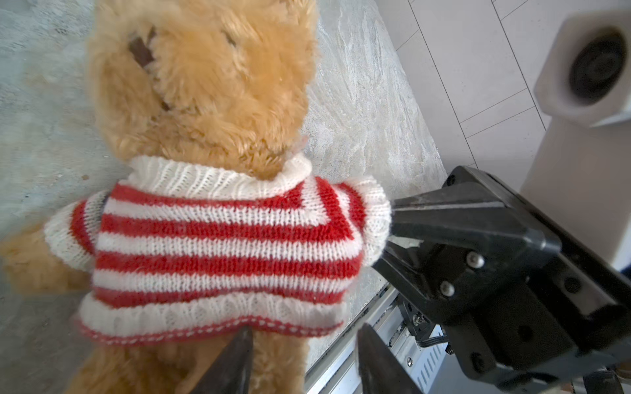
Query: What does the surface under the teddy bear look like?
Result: A pale grey, mottled surface
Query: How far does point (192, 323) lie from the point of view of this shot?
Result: 91 millimetres
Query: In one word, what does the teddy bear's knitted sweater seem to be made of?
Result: Yarn
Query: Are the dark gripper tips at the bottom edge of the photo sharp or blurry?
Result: Blurry
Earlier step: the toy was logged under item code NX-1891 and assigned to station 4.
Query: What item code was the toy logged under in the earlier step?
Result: NX-1891
